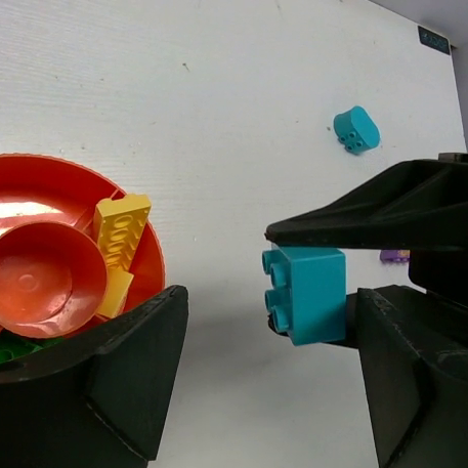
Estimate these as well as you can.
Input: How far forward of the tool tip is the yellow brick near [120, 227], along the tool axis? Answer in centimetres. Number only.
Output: 9.2
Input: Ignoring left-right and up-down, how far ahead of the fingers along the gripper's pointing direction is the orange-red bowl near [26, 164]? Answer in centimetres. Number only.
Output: 10.7
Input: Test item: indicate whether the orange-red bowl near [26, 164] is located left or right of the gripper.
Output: left
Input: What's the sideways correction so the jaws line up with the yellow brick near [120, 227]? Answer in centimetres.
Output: left: 10.1
